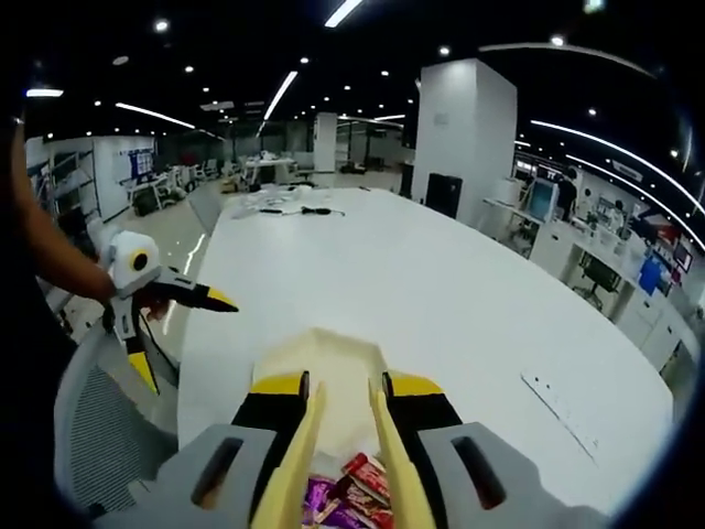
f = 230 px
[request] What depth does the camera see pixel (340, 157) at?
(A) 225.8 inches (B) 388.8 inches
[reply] A
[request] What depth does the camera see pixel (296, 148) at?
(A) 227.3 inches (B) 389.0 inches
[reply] A
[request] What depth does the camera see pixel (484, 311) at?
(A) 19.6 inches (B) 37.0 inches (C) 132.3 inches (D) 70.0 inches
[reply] A
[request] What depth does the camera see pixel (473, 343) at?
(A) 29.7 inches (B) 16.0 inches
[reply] B
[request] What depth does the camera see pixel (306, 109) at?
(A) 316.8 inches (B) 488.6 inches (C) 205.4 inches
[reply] C
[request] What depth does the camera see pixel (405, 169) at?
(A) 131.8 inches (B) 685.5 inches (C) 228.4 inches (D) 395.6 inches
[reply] A
